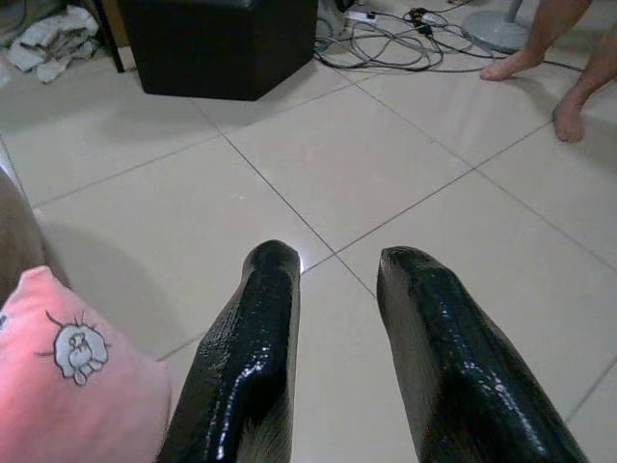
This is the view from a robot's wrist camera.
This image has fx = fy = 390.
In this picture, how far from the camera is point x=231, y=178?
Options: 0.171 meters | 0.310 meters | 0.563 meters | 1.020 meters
1.020 meters
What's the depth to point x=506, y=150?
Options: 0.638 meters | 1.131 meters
1.131 meters
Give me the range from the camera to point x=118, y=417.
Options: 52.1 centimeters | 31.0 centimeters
52.1 centimeters
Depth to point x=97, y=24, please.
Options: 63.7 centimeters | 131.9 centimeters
131.9 centimeters
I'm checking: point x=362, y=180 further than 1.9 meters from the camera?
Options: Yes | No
No
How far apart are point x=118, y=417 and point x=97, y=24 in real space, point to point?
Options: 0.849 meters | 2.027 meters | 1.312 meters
1.312 meters
